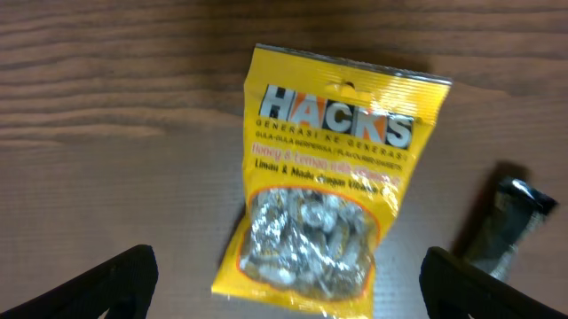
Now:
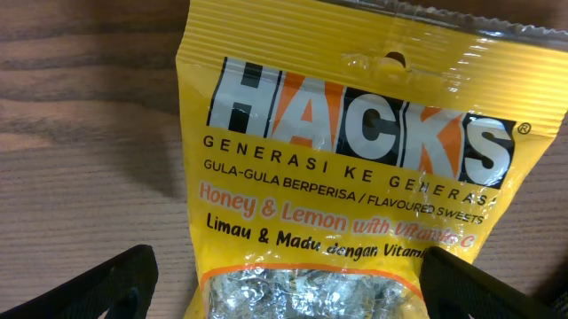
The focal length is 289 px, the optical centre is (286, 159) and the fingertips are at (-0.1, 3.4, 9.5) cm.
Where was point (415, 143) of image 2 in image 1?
[361, 125]
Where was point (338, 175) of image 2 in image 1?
[322, 139]
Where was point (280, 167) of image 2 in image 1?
[293, 134]
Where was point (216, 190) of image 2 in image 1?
[261, 146]
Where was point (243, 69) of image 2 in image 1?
[276, 90]
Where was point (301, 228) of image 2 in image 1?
[303, 165]
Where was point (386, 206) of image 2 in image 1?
[347, 155]
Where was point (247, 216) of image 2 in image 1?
[276, 159]
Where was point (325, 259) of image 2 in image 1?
[316, 184]
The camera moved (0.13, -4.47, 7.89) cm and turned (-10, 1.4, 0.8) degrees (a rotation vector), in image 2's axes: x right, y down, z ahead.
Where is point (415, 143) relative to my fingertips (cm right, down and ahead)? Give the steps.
Match in image 1: (361, 125)
Lens distortion: small
Without the rotation = (361, 125) rotated by (10, -1.4, -0.8) degrees = (355, 72)
Parallax in y = 72 - 143 = -71 px
Pixels from centre = 72 - 159 = -87 px
Depth = (focal length * move down - pixels from centre * move ahead) / parallax = (289 * (-4.47) - (-87) * 7.89) / (-71) = (-1291.83 - (-686.43)) / (-71) = -605.4 / (-71) = 8.5 cm
Right of the camera = (x - centre x) * depth / focal length = (415 - 286) * 8.5 / 289 = 3.8 cm
Down from the camera = (y - centre y) * depth / focal length = (143 - 159) * 8.5 / 289 = -0.5 cm
From the fingertips = (right, down, depth) - fingertips = (3.8, -0.5, 8.5) - (-0.1, 3.4, 9.5) = (3.9, -3.9, -1.0) cm
Would the fingertips close on that exact spot? no
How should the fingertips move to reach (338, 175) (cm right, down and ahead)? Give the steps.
Match in image 1: (322, 139)
Lens distortion: small
Without the rotation = (322, 139) rotated by (10, -1.4, -0.8) degrees = (315, 87)
Parallax in y = 87 - 175 = -88 px
Pixels from centre = 87 - 159 = -72 px
Depth = (focal length * move down - pixels from centre * move ahead) / parallax = (289 * (-4.47) - (-72) * 7.89) / (-88) = (-1291.83 - (-568.08)) / (-88) = -723.75 / (-88) = 8.2 cm
Right of the camera = (x - centre x) * depth / focal length = (338 - 286) * 8.2 / 289 = 1.5 cm
Down from the camera = (y - centre y) * depth / focal length = (175 - 159) * 8.2 / 289 = 0.5 cm
From the fingertips = (right, down, depth) - fingertips = (1.5, 0.5, 8.2) - (-0.1, 3.4, 9.5) = (1.6, -2.9, -1.3) cm
Would the fingertips close on that exact spot? no
